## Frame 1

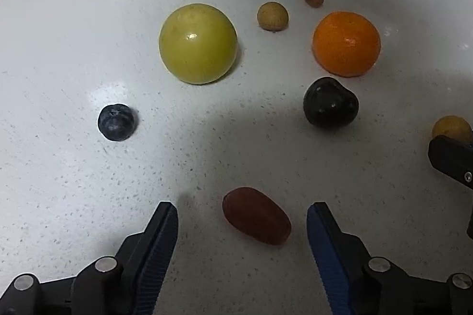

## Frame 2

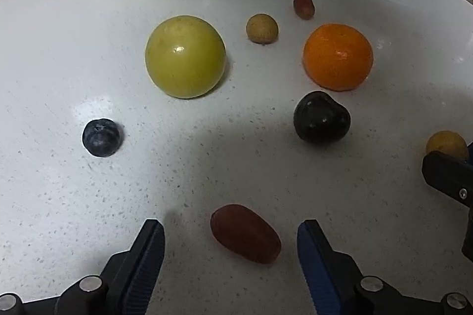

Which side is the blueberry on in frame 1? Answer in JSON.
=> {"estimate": "left"}
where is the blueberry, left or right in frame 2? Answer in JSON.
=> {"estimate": "left"}
